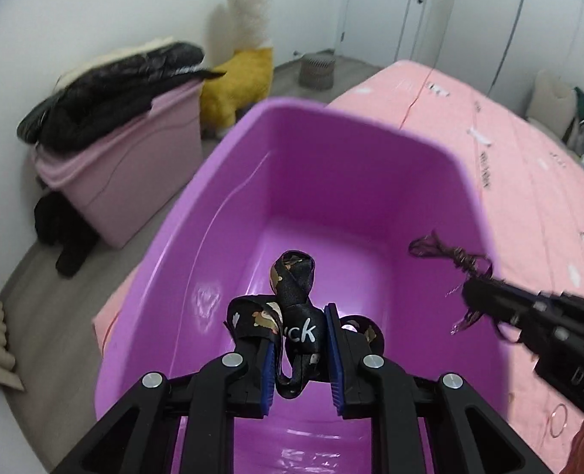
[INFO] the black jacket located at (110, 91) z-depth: 60.3 cm.
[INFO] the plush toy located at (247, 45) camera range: 119.3 cm.
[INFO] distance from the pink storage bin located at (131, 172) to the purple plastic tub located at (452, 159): 94.0 cm.
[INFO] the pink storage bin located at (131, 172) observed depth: 79.0 cm.
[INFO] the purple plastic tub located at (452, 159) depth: 25.5 cm.
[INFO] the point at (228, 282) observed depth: 28.4 cm.
